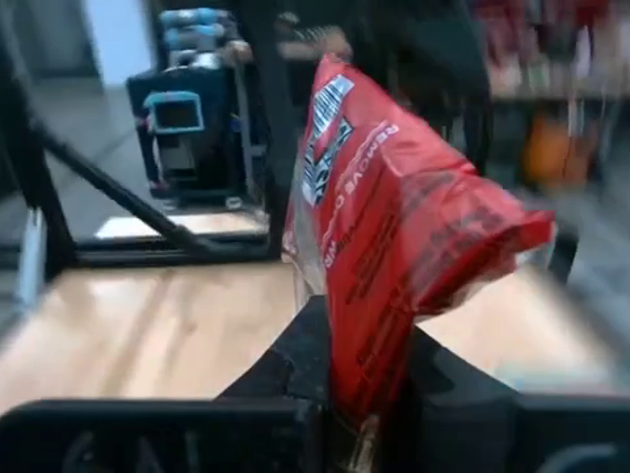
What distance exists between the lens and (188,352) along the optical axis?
1.621 ft

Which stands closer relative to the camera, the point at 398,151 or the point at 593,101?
the point at 398,151

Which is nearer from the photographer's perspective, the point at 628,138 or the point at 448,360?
the point at 448,360

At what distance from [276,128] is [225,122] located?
228.9 cm

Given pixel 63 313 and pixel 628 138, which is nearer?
pixel 63 313

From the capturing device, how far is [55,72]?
4.490 m

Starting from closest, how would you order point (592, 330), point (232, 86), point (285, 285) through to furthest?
point (592, 330) → point (285, 285) → point (232, 86)

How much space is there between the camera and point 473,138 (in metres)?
2.813

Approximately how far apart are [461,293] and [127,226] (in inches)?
30.40

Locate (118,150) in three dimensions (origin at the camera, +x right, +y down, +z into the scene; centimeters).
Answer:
(-174.1, -76.1, 366.1)

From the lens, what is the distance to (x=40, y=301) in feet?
1.912

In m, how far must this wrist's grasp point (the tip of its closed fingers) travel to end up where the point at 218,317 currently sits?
0.468

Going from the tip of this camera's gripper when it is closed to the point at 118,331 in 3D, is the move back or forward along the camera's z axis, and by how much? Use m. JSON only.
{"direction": "forward", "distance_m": 0.416}

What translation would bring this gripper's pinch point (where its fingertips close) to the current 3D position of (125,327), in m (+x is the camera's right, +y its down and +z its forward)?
(-0.250, 0.098, 0.424)

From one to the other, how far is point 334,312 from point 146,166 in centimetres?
295.1

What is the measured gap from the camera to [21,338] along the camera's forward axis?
1.694ft

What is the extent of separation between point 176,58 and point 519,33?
2559mm

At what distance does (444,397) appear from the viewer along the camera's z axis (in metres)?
0.058

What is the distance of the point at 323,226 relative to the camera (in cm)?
9.1

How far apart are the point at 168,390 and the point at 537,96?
3053mm

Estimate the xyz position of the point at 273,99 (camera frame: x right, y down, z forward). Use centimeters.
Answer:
(-5.4, -17.6, 54.2)

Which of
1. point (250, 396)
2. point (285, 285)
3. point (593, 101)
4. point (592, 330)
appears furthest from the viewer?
point (593, 101)

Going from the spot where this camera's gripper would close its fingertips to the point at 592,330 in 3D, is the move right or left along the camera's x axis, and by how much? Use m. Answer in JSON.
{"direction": "right", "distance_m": 0.320}

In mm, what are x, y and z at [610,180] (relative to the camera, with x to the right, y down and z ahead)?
(2120, -400, 3126)

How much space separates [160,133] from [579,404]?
2.837 m

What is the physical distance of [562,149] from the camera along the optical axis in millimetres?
2816

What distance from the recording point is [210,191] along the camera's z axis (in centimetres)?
284.2
